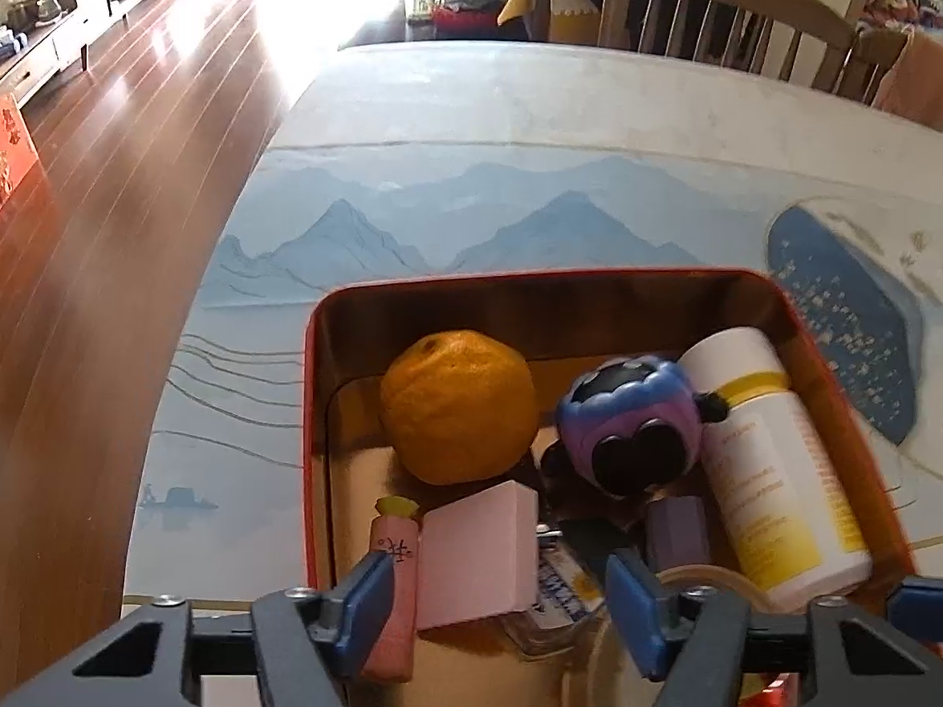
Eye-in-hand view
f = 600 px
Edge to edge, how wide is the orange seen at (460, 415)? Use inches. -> 2.0
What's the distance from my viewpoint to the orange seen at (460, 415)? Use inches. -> 7.3
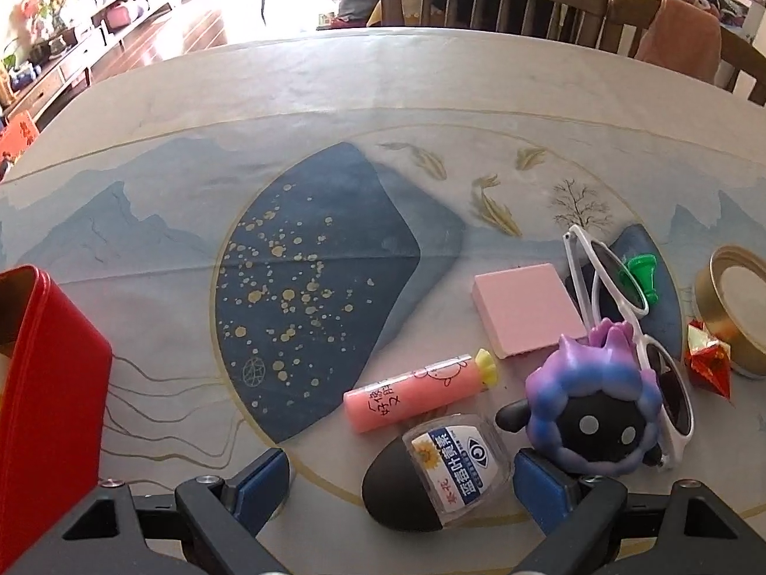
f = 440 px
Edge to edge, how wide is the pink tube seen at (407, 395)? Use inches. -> 0.6
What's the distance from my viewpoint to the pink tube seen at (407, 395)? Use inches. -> 6.4
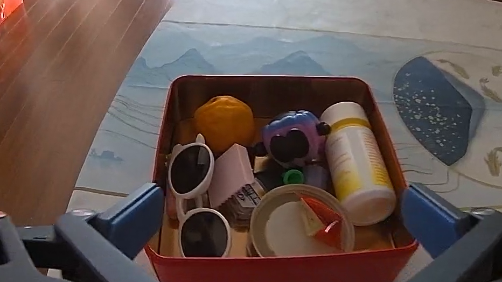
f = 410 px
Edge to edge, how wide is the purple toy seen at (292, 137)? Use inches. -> 2.0
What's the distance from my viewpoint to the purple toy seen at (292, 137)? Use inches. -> 12.8
